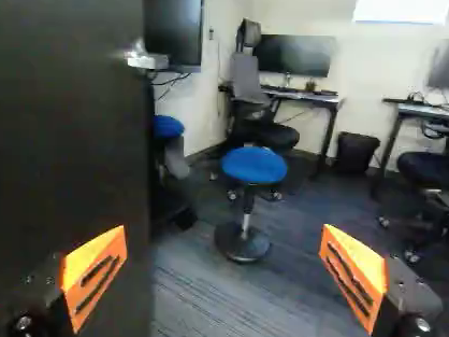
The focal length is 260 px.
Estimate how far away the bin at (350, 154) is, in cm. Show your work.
Physical size ≈ 31.4 cm
Edge pixels: (338, 152), (370, 158)
Size in the image = √((370 - 338)² + (158 - 152)²) = 33 px
Distance from the camera = focal length × physical size / size in the image = 260 × 31.4 / 33 = 247.4 cm
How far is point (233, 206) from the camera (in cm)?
193.8
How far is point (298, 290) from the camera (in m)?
1.26
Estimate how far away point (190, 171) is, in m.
2.42
